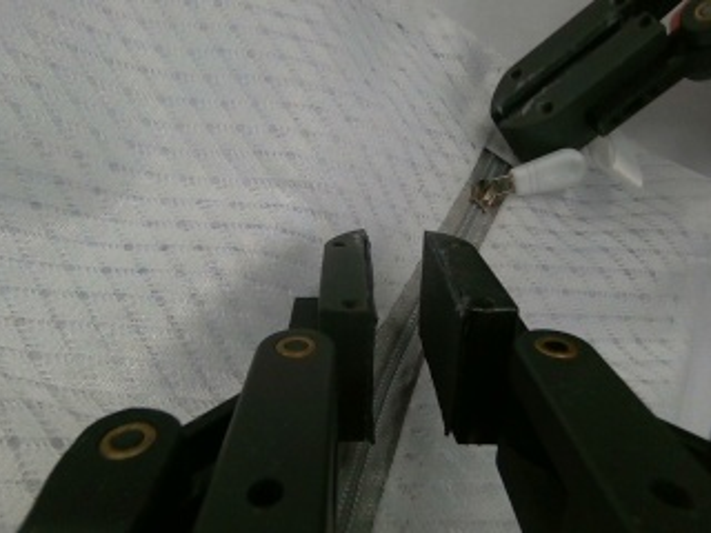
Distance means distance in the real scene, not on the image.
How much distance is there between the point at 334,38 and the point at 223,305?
0.084 m

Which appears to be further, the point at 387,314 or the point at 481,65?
the point at 481,65

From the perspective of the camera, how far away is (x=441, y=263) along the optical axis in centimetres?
8.5

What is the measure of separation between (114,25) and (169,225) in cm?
5.3

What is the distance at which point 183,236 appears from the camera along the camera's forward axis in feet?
0.356

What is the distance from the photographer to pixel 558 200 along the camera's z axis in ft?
0.475

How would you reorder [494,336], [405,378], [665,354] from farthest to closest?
[665,354], [405,378], [494,336]

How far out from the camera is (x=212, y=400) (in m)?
0.097

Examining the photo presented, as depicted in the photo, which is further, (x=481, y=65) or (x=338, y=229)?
(x=481, y=65)

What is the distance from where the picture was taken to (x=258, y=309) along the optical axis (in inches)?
4.28

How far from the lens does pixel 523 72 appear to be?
0.127 meters

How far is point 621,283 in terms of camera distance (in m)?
0.140

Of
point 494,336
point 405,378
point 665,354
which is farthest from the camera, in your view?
point 665,354

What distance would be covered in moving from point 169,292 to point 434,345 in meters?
0.057

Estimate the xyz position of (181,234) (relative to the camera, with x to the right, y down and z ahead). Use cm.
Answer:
(-4.0, -0.7, 10.8)

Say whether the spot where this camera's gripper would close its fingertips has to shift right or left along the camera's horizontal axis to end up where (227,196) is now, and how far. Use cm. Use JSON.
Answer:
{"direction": "left", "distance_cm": 3.8}

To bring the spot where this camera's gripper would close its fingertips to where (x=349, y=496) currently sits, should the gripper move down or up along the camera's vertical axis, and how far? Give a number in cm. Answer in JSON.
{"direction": "down", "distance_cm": 4.2}

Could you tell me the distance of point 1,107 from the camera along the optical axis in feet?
0.340

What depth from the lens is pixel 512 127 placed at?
125mm

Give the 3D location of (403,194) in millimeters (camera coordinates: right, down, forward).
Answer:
(13, -19, 130)

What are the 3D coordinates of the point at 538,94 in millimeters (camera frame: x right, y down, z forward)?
(47, -44, 124)

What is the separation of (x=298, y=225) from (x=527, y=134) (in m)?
0.063

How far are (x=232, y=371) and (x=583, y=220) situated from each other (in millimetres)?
109

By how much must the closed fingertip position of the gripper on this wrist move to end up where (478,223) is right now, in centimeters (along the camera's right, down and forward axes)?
(2.6, -1.4, 2.0)

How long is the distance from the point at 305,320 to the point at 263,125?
61mm

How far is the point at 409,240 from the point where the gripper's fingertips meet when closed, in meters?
0.013
